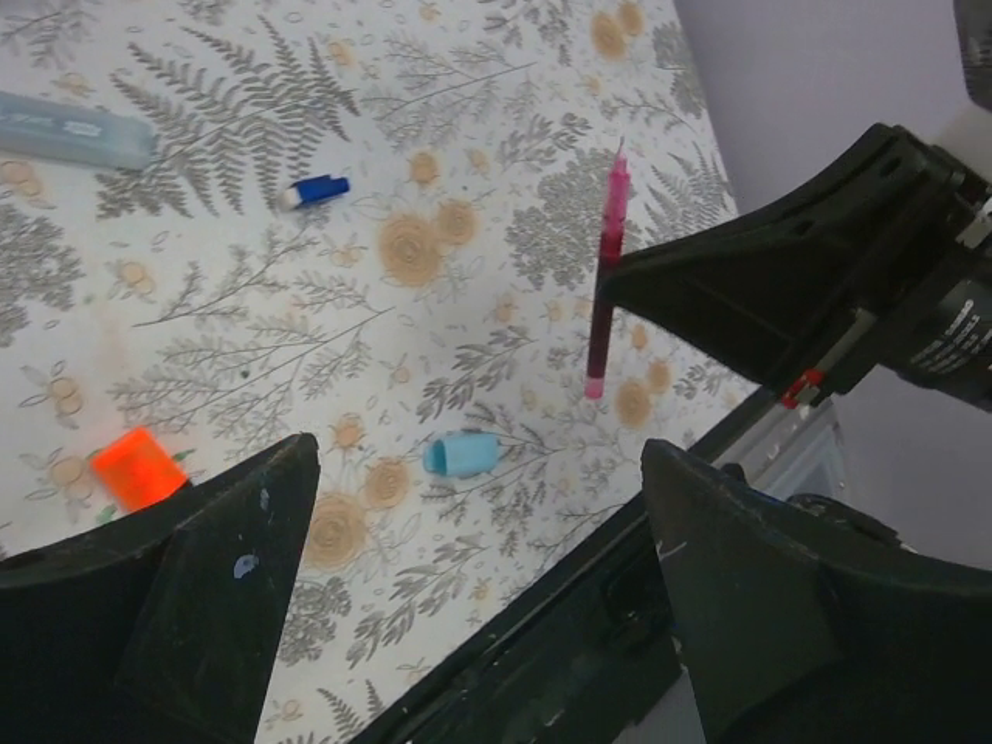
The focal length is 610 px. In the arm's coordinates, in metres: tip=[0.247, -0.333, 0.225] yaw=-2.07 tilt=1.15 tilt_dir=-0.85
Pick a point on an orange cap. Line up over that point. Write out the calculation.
Orange cap: at (135, 468)
Spot straight below the gripper: (240, 460)
Gap right in the picture ≈ -0.049 m
Gap up in the picture ≈ -0.004 m
Picture right, in the arm's axes = (cos(yaw), sin(yaw)) = (cos(-2.07), sin(-2.07)) = (-0.479, -0.878)
Picture up, in the arm's axes = (-sin(yaw), cos(yaw)) = (0.878, -0.479)
Move = gap right × picture right + gap up × picture up = -0.049 × (-0.479, -0.878) + (-0.004) × (0.878, -0.479) = (0.020, 0.045) m
Goal = tip + move = (0.247, -0.333) + (0.020, 0.045) = (0.267, -0.288) m
Distance to move = √(0.020² + 0.045²) = 0.049 m
Already lined up (within 0.02 m)? 0.049 ≥ 0.02, so no
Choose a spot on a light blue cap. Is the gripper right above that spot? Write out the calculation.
Light blue cap: at (470, 453)
Spot straight below the gripper: (240, 460)
Gap right in the picture ≈ 0.128 m
Gap up in the picture ≈ 0.006 m
Picture right, in the arm's axes = (cos(yaw), sin(yaw)) = (cos(-2.07), sin(-2.07)) = (-0.479, -0.878)
Picture up, in the arm's axes = (-sin(yaw), cos(yaw)) = (0.878, -0.479)
Move = gap right × picture right + gap up × picture up = 0.128 × (-0.479, -0.878) + 0.006 × (0.878, -0.479) = (-0.056, -0.115) m
Goal = tip + move = (0.247, -0.333) + (-0.056, -0.115) = (0.191, -0.448) m
Distance to move = √((-0.056)² + (-0.115)²) = 0.128 m
Lined up (within 0.02 m)? 0.128 ≥ 0.02, so no
